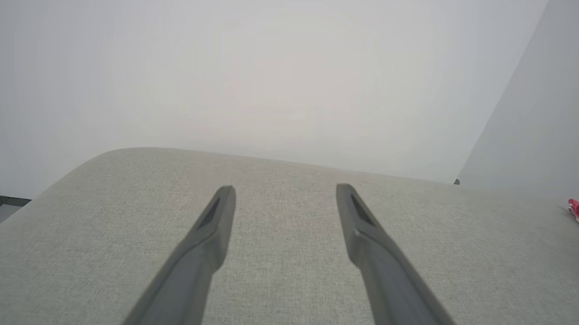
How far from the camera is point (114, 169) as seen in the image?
396 millimetres

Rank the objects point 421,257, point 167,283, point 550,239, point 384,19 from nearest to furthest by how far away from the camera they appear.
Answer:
point 167,283 → point 421,257 → point 550,239 → point 384,19

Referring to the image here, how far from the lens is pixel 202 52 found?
588 mm

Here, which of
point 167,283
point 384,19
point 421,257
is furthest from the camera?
point 384,19

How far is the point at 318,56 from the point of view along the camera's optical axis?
600 millimetres

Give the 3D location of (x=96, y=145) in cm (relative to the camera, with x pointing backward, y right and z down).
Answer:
(-68.9, -52.9, -4.6)

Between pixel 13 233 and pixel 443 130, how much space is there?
2.839 ft

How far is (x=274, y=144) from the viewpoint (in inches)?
27.63

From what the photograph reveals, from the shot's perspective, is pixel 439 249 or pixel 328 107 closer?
pixel 439 249

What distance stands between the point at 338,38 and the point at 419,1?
190mm

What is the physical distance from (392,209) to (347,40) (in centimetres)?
40.7

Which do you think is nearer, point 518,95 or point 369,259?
point 369,259

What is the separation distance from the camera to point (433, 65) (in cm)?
61.4

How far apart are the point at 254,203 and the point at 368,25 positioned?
484 mm

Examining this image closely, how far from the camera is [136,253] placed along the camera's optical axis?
0.254 m

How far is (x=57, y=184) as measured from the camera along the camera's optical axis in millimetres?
365

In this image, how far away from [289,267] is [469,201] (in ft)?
1.207

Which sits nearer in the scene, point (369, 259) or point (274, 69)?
point (369, 259)

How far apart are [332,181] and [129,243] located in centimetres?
30.5

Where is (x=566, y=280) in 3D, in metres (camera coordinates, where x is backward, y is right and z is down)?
(-0.296, 0.350, 0.149)

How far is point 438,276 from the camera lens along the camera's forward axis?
0.276 metres

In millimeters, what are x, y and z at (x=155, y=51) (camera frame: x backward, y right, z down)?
(-583, -307, -256)

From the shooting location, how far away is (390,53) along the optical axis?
599 mm
